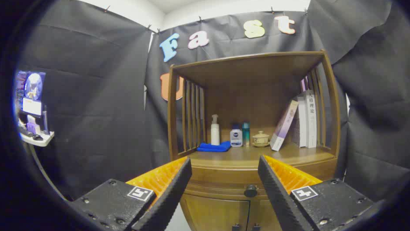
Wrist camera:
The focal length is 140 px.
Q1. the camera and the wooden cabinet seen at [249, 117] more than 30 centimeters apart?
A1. yes

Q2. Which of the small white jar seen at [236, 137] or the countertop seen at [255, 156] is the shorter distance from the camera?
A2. The countertop is in front.

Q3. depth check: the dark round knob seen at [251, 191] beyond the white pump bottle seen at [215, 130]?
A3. no

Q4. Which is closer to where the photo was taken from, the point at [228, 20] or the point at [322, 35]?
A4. It looks like the point at [322, 35] is nearer.

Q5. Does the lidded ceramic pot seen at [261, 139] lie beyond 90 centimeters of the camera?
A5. no

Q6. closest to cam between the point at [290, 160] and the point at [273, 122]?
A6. Pretty sure it's the point at [290, 160].

